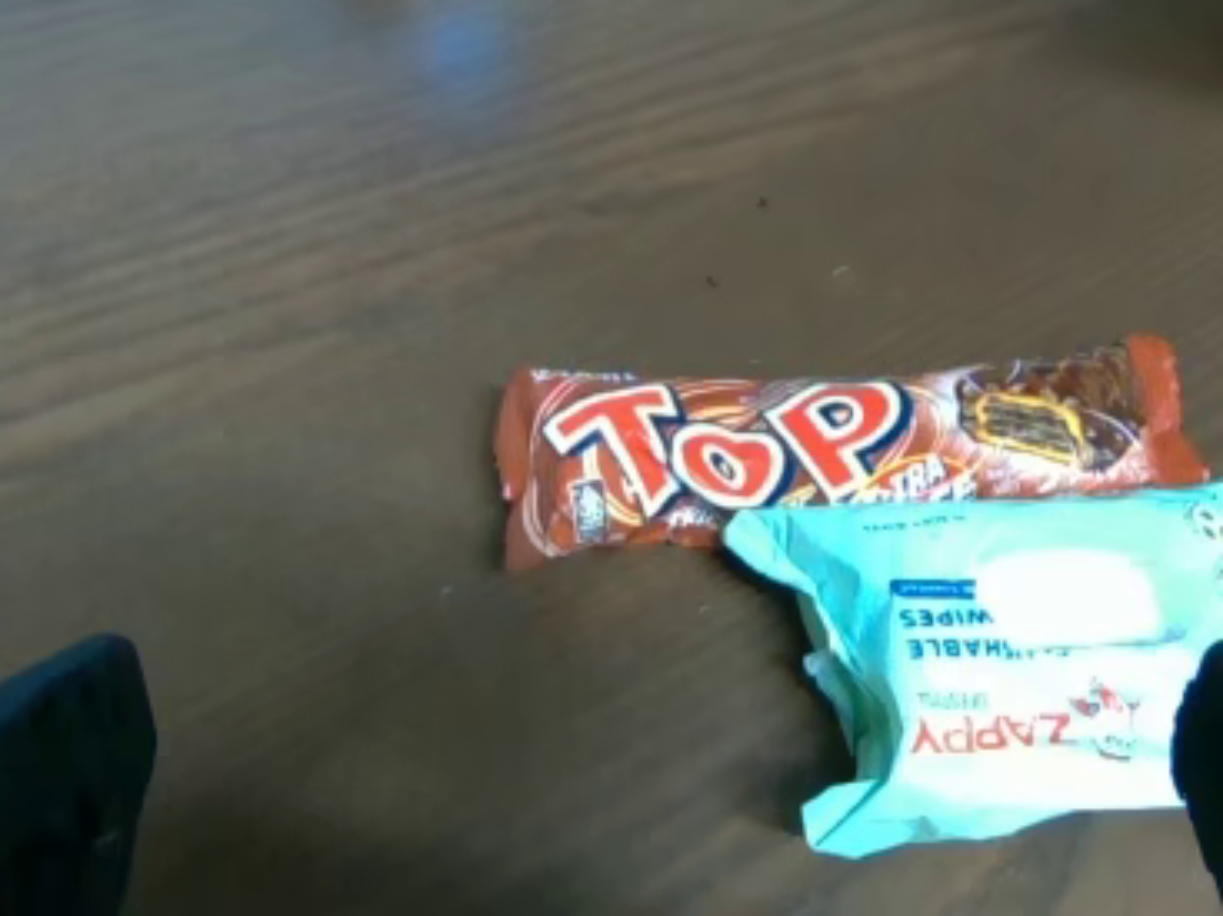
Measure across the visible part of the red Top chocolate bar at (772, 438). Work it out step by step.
Real size ≈ 17.1 cm
Edge pixels: (500, 471), (1179, 391)
Size in the image = sqrt((1179 - 500)^2 + (471 - 391)^2) = 684 px
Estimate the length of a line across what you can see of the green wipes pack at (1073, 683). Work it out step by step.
Real size ≈ 5.9 cm
Edge pixels: (1048, 500), (1090, 807)
Size in the image = sqrt((1090 - 1048)^2 + (807 - 500)^2) = 310 px
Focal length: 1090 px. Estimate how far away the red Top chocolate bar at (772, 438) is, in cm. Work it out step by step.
Depth = focal length * real size / size in the image = 1090 * 17.1 / 684 = 27.2 cm
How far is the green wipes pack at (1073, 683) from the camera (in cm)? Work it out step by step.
Depth = focal length * real size / size in the image = 1090 * 5.9 / 310 = 20.7 cm
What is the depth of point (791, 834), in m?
0.215
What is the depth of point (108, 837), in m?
0.095
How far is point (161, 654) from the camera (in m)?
0.237
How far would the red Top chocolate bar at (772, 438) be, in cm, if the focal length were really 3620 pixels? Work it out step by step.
Depth = focal length * real size / size in the image = 3620 * 17.1 / 684 = 90.5 cm
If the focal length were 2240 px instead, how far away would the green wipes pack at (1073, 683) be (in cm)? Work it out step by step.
Depth = focal length * real size / size in the image = 2240 * 5.9 / 310 = 42.6 cm
